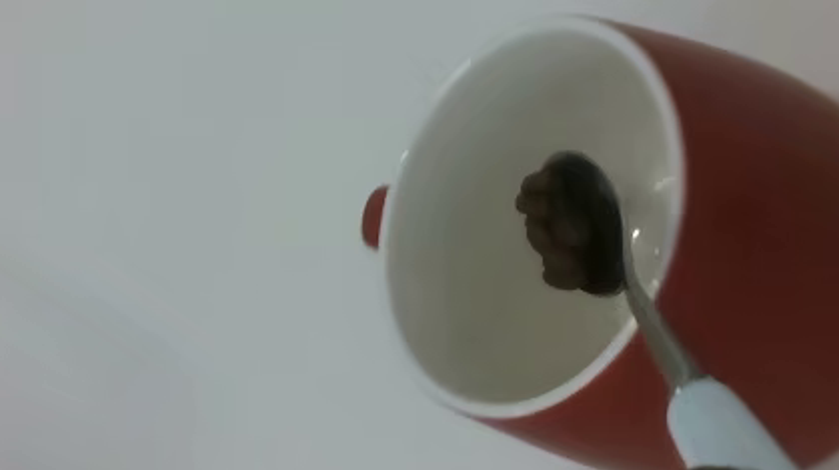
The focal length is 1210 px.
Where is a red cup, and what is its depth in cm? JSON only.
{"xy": [779, 253], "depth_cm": 21.7}
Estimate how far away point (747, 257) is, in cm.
21.2
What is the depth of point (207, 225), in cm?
49.1
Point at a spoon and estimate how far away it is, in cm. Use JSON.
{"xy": [575, 225], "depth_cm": 21.0}
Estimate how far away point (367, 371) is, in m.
0.393
